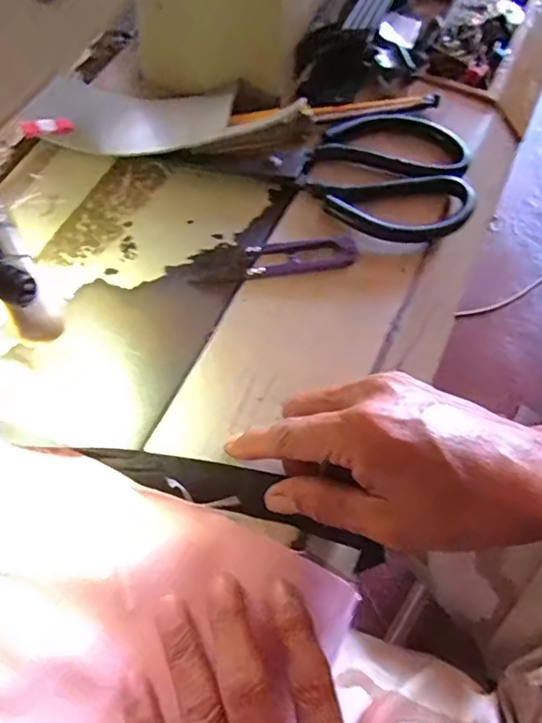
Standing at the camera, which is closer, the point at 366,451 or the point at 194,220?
the point at 366,451

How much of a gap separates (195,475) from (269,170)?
209 millimetres

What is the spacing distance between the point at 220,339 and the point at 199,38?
212 millimetres

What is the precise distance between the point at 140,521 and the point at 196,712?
8.6cm

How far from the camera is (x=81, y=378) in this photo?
29.8 cm

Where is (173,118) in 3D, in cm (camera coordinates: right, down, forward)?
(-6.6, -16.5, 36.5)

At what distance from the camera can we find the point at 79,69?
1.335 ft

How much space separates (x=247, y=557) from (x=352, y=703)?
197 mm

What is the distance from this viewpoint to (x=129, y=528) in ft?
0.854

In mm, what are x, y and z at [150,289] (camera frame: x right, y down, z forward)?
(-73, -44, 326)

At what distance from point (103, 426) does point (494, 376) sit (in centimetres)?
105.1

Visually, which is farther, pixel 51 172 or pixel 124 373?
pixel 51 172

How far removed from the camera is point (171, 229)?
34.5 cm

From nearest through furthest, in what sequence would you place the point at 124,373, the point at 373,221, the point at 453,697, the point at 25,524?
1. the point at 25,524
2. the point at 124,373
3. the point at 373,221
4. the point at 453,697

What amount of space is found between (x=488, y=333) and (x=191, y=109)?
1.009 meters

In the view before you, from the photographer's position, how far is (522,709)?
373 mm

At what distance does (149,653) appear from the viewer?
23.8cm

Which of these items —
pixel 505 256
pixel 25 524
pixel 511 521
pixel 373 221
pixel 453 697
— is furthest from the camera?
pixel 505 256

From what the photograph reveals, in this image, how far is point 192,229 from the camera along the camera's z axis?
346mm

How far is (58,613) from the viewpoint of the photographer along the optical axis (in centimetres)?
24.5

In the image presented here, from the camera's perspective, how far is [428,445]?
209mm

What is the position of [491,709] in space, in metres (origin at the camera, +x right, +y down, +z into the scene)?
(0.156, 0.247, 0.383)

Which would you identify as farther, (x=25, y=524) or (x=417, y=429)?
(x=25, y=524)
